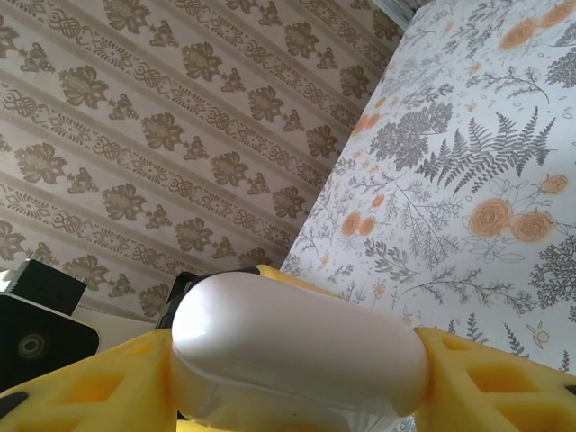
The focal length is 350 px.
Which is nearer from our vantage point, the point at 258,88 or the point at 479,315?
the point at 479,315

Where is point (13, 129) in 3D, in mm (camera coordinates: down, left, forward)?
(-135, 432, 542)

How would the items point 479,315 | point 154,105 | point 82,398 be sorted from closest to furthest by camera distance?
point 82,398
point 479,315
point 154,105

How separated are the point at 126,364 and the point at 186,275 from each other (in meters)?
0.101

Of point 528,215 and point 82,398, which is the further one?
point 528,215

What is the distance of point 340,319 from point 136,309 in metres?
0.661

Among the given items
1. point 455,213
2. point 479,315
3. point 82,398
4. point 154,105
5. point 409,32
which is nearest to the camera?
point 82,398

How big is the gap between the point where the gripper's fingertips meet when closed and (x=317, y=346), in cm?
2.5

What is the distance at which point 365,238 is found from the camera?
472 mm

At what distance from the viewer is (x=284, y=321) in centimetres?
7.2

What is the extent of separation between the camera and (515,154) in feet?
1.095

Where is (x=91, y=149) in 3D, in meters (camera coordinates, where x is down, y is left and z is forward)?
(-0.110, 0.333, 0.582)

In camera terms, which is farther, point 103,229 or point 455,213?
point 103,229

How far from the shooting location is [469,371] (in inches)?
2.76

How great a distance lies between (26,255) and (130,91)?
0.322 metres

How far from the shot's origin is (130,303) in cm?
64.2

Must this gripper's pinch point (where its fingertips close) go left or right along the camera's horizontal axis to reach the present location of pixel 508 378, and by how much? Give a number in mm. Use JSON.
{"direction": "right", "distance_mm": 42}

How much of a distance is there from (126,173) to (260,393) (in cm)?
61.4

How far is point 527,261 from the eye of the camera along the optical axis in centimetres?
27.8

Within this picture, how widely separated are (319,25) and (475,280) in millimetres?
576

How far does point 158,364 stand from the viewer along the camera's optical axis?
0.242 feet

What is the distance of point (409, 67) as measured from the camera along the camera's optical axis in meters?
0.589

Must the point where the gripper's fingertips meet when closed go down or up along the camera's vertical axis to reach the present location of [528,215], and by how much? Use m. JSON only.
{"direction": "up", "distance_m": 0.036}

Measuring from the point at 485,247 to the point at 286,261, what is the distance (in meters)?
0.377

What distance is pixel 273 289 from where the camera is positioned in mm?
77

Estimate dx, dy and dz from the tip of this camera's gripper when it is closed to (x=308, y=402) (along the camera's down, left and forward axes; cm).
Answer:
(0.3, -0.2, -2.2)

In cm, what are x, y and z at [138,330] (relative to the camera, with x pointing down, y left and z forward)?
(5.1, 6.7, 15.3)
